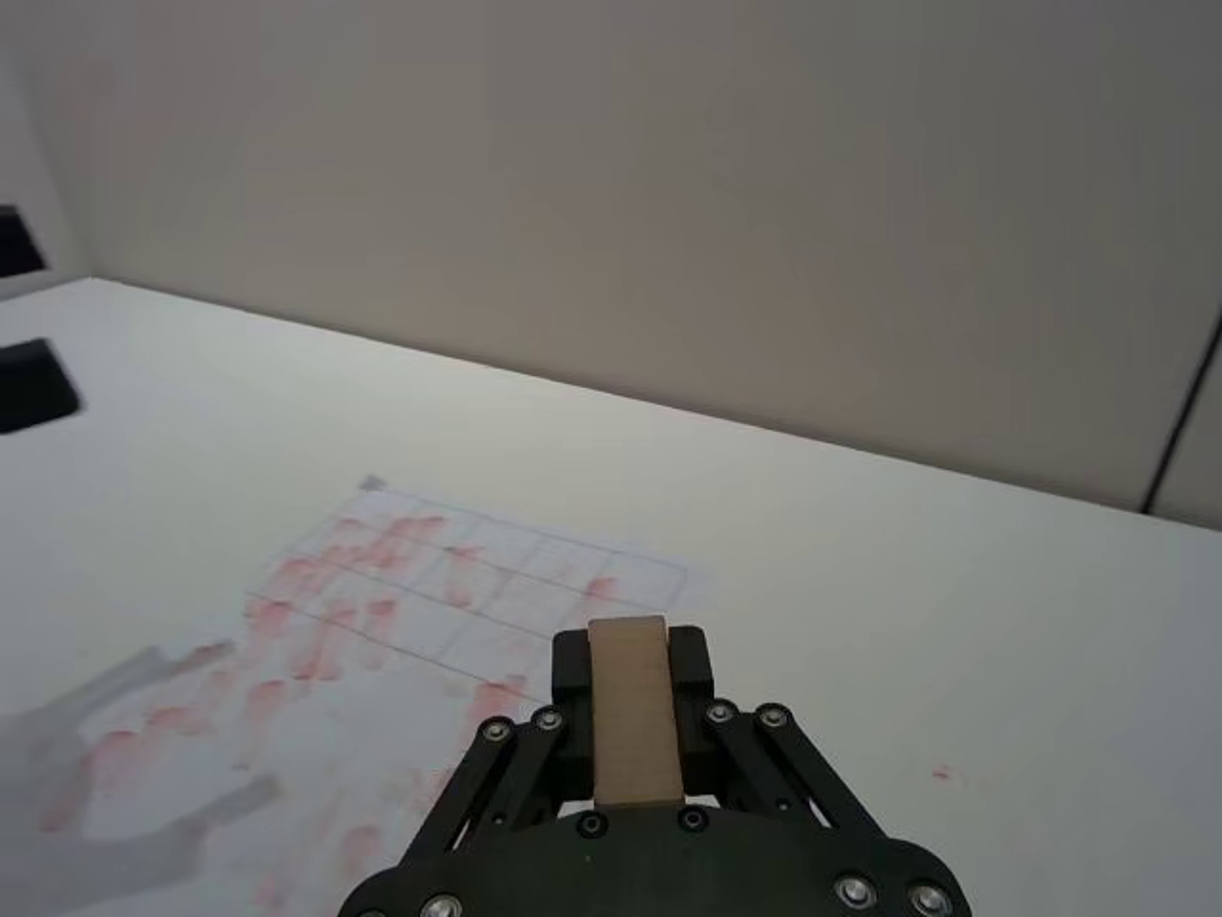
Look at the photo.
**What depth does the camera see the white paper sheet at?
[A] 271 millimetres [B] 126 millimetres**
A

